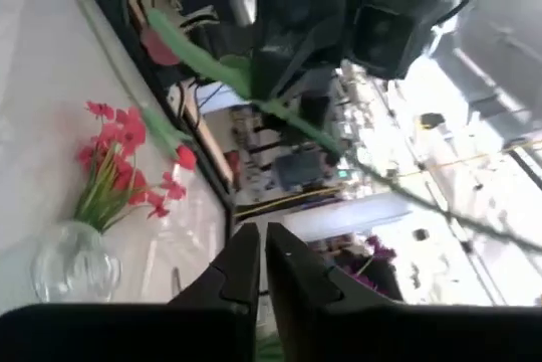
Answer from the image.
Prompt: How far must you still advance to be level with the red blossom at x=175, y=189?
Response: About 27.5 centimetres

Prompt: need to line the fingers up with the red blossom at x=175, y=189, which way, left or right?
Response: Left

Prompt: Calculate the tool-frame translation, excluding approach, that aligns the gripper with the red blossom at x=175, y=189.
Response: 8.1 centimetres to the left / 9.2 centimetres down

